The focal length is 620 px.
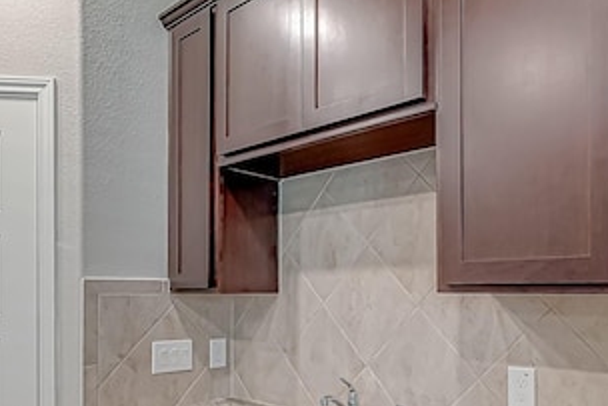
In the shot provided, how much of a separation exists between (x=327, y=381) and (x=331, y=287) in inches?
13.8

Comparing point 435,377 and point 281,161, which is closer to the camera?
point 435,377

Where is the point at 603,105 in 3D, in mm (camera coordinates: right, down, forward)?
(593, -191, 1215)

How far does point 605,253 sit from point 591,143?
22 cm

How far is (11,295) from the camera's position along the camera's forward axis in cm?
227

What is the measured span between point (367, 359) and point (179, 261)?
86 centimetres

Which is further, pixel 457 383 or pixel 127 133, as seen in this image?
pixel 127 133

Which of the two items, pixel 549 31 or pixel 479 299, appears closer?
pixel 549 31

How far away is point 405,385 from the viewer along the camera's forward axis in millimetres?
1961

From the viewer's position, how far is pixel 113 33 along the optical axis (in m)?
2.55

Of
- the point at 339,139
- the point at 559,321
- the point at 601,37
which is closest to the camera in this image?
the point at 601,37

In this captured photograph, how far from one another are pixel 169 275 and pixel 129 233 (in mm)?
224

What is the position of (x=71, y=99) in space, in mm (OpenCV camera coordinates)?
(-828, -358, 2411)

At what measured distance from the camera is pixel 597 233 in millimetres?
1200

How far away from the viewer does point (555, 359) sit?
1.58m

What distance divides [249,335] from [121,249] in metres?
0.61

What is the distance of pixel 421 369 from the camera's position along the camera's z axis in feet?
6.30

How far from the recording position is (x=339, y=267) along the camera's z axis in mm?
2251

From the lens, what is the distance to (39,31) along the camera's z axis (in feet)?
7.98

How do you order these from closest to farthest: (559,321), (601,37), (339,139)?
(601,37), (559,321), (339,139)

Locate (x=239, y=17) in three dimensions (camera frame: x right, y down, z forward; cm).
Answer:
(-21, -62, 227)

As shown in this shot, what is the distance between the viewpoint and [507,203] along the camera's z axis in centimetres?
137

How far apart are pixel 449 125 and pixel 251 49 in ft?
3.00
